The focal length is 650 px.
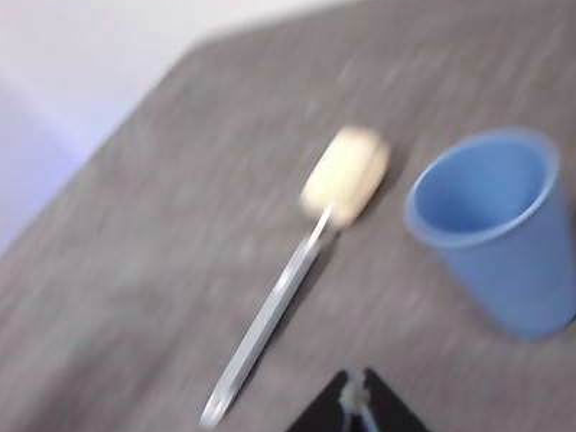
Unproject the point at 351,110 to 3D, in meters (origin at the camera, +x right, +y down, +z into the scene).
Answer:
(0.067, -0.111, 0.691)

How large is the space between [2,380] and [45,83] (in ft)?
2.63

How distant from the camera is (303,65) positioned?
0.83 m

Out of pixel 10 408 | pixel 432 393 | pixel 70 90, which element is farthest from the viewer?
pixel 70 90

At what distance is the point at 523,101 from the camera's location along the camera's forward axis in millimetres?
543

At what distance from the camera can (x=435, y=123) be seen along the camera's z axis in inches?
23.30

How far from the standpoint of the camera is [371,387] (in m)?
0.12

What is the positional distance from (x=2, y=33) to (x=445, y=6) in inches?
35.53

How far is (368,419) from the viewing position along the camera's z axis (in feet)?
0.34

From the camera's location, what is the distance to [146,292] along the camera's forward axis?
2.153ft

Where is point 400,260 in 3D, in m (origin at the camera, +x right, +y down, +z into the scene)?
(0.086, 0.034, 0.492)

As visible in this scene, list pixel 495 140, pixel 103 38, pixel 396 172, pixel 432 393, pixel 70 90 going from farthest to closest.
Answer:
pixel 70 90 → pixel 103 38 → pixel 396 172 → pixel 432 393 → pixel 495 140

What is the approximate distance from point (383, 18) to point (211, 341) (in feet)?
1.53

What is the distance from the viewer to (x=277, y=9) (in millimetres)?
999

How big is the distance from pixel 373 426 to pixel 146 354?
1.669 feet

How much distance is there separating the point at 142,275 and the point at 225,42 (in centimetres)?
49.4

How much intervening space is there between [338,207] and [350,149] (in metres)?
0.05

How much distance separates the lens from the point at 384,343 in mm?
443

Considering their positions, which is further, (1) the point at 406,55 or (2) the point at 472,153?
(1) the point at 406,55

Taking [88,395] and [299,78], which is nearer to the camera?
[88,395]

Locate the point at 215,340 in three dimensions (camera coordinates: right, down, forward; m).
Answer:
(-0.060, 0.104, 0.545)

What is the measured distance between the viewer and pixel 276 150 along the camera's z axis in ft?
2.35

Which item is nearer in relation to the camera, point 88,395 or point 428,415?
point 428,415
